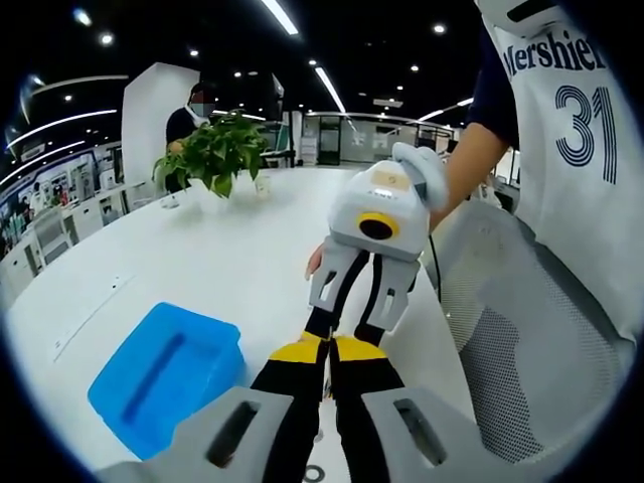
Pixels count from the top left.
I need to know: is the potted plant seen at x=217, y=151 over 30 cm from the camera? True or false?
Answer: true
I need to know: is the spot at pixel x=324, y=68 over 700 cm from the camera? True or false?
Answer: false
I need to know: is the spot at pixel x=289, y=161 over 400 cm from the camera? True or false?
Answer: false
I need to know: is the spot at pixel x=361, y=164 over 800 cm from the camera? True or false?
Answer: false
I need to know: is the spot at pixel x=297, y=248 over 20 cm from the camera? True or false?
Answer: true
